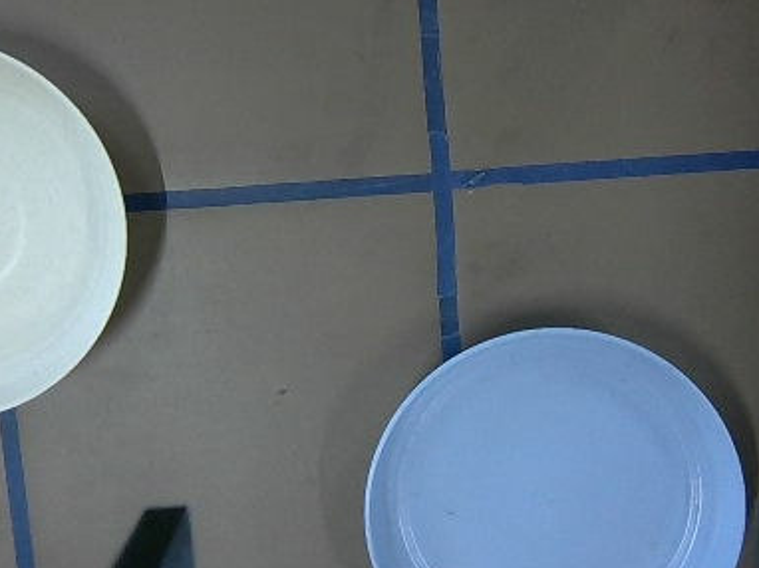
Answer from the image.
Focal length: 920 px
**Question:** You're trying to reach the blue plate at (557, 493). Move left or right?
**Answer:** Right

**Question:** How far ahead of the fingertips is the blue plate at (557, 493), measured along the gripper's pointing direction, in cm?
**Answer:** Around 33.8 centimetres

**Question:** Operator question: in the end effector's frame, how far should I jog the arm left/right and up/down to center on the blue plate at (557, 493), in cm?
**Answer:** Right 7.4 centimetres / down 14.2 centimetres

